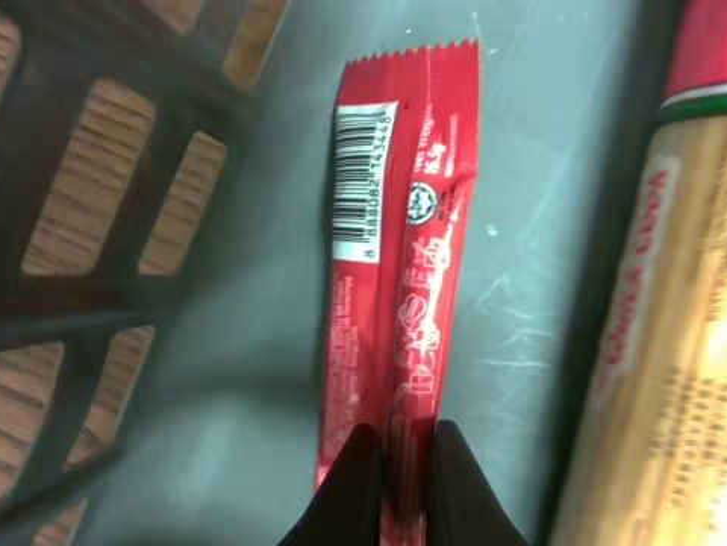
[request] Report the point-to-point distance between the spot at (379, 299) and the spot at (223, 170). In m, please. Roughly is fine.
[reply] 0.04 m.
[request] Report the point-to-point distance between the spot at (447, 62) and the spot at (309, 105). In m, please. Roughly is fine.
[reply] 0.03 m.
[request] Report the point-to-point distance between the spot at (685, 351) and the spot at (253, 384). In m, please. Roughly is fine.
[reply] 0.08 m.
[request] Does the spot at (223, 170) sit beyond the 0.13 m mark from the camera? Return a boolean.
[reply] False
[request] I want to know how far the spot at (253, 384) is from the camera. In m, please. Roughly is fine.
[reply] 0.11 m.
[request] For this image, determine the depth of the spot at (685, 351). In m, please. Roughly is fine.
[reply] 0.08 m.
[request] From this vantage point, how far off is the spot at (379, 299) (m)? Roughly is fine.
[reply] 0.10 m.
